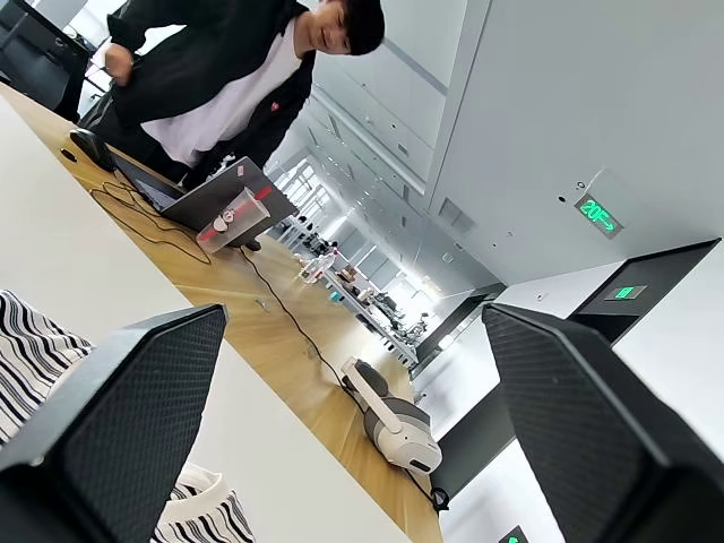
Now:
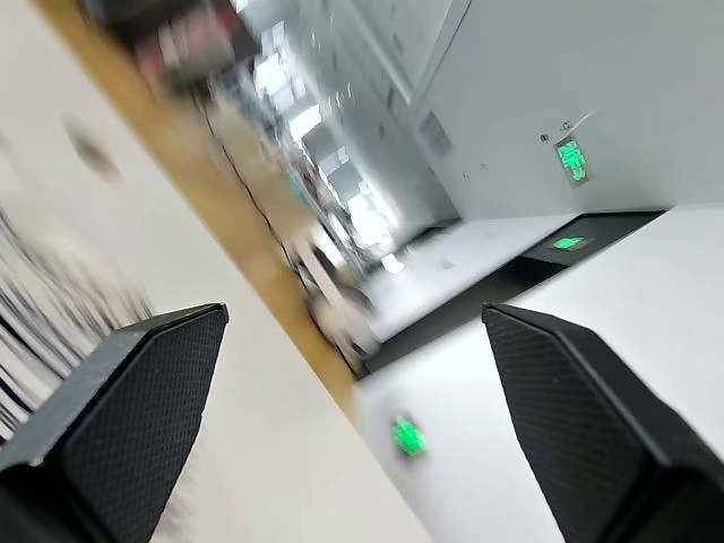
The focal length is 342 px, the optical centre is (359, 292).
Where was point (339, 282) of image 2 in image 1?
[389, 395]
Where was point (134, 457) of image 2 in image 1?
on the gripper
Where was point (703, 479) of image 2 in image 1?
on the gripper
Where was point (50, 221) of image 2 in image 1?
hidden
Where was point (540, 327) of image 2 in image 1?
on the gripper
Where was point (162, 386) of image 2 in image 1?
on the gripper
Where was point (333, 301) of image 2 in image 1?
[385, 418]
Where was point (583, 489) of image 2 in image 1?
on the gripper
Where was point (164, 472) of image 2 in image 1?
on the gripper
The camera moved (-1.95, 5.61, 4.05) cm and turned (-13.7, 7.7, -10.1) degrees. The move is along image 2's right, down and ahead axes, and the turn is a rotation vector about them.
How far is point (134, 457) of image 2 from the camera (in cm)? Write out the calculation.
In image 1: it moves with the camera, so can't triangulate
Depth by eye ≈ 6.3 cm
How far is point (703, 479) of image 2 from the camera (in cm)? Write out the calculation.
In image 1: it moves with the camera, so can't triangulate
Depth by eye ≈ 4.2 cm
